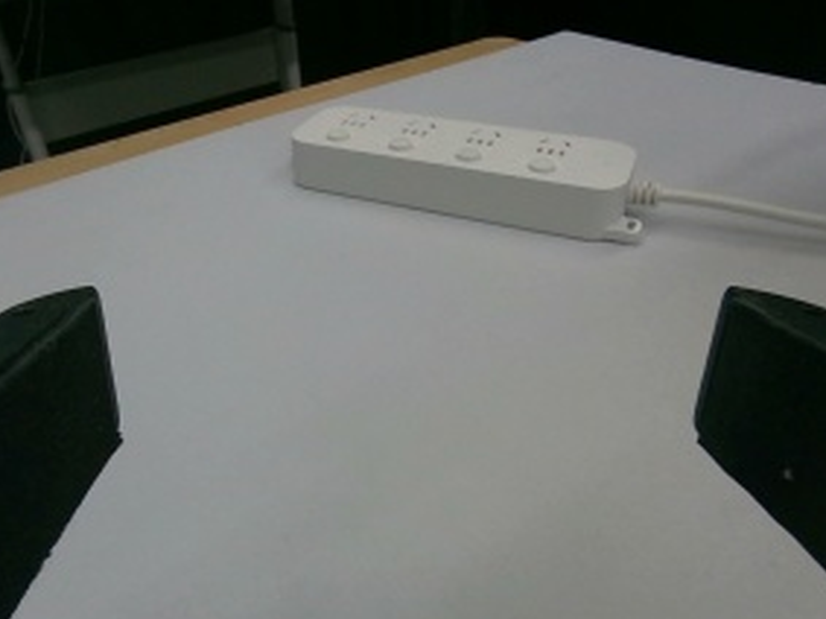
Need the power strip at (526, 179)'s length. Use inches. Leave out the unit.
7.7
